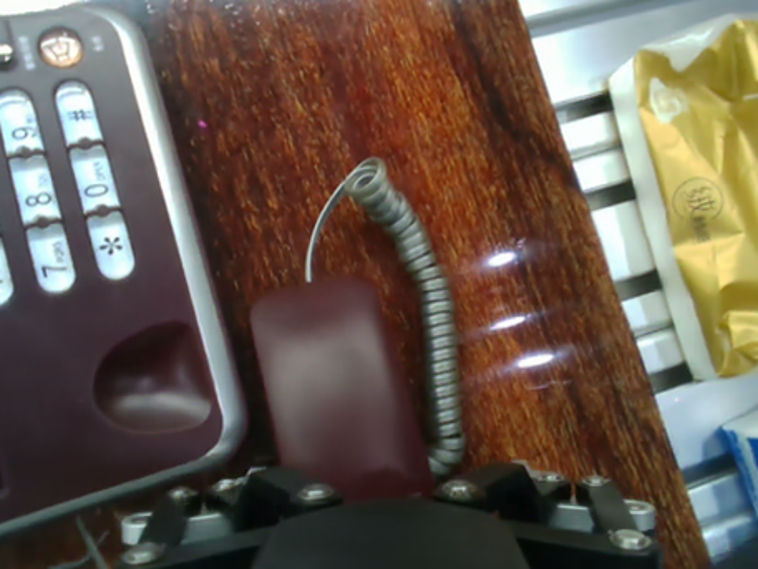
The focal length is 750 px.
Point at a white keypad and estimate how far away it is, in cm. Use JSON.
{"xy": [48, 243], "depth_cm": 23.9}
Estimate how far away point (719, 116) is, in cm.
29.1
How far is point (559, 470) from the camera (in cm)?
29.0
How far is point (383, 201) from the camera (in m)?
0.279
